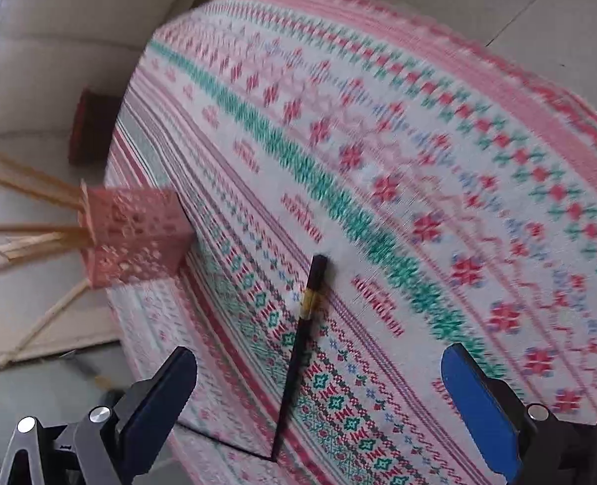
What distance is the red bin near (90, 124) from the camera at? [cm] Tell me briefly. The camera is separated from the red bin near (90, 124) by 73.4 cm.
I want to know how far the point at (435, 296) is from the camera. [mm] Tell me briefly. The distance from the camera to the point at (435, 296) is 136 mm.
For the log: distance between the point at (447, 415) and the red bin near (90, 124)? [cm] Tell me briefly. Straight-line distance, the point at (447, 415) to the red bin near (90, 124): 105.3 cm.
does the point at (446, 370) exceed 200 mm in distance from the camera No.
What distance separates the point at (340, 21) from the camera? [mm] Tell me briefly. The depth of the point at (340, 21) is 161 mm.
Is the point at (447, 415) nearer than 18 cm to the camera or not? Yes.
